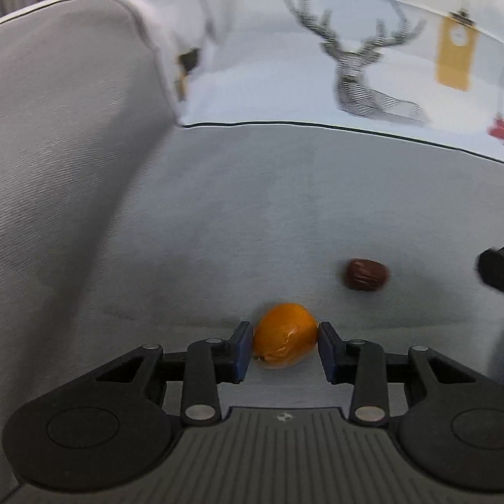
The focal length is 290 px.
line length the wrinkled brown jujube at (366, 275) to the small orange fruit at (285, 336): 8.2 centimeters.
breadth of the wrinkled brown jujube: 2.3 centimeters.
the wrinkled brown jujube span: 3.4 centimeters.
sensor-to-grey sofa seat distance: 22.1 centimeters.
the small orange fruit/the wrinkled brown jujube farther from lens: The wrinkled brown jujube.
